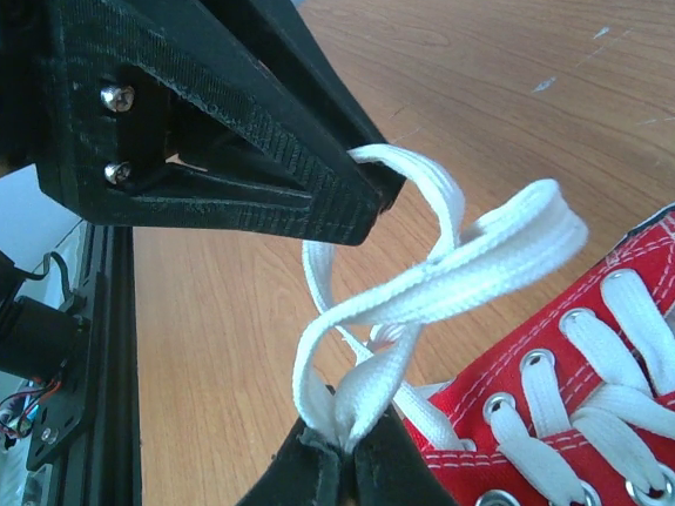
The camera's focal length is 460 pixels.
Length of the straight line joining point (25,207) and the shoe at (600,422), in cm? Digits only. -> 74
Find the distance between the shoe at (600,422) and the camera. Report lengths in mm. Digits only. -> 85
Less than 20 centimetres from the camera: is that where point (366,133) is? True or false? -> True
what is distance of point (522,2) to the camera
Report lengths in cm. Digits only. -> 29
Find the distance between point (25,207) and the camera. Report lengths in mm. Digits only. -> 637
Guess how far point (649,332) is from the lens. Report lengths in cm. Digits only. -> 11
